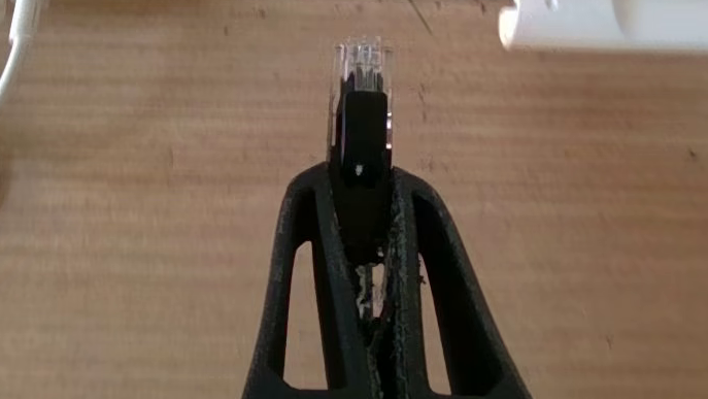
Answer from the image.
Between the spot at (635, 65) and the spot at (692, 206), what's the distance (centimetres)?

4.3 cm

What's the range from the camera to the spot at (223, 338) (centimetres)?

16.7 cm

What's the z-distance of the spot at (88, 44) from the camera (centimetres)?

18.5 cm

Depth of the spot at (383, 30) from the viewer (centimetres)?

19.4 cm

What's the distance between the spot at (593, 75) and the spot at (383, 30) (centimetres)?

6.1 cm

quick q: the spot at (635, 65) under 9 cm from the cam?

no

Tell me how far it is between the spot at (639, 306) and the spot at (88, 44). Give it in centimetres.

16.6 cm

